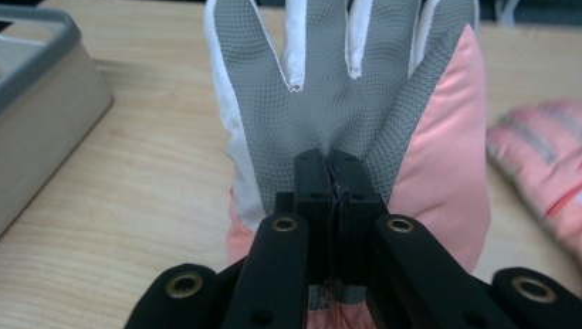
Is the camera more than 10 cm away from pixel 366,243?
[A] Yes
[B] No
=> [B]
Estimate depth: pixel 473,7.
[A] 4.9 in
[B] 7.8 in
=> [A]
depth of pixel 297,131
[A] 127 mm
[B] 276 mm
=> [A]
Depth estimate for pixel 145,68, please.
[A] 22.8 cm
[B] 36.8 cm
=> [B]
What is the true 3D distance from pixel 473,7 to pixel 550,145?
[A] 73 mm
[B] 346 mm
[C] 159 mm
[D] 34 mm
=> [C]
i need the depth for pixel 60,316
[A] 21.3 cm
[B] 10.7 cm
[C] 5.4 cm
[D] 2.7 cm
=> [A]
